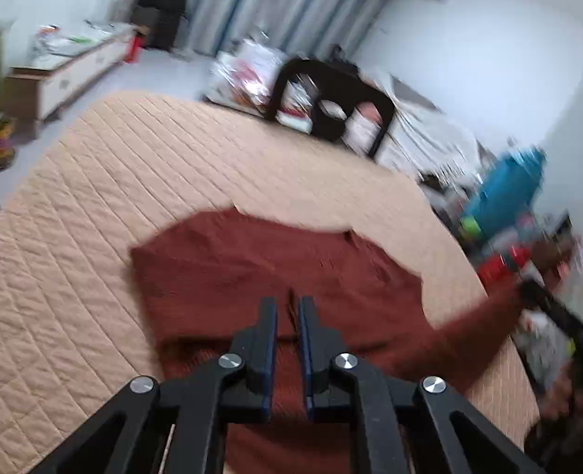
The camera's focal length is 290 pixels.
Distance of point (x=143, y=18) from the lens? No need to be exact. 237 centimeters.
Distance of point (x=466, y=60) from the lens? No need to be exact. 208 centimeters.
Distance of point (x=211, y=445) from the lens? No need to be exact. 5 centimeters.
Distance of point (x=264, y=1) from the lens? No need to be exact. 294 centimeters.
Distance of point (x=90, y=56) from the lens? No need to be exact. 132 centimeters.
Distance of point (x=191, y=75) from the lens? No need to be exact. 265 centimeters.
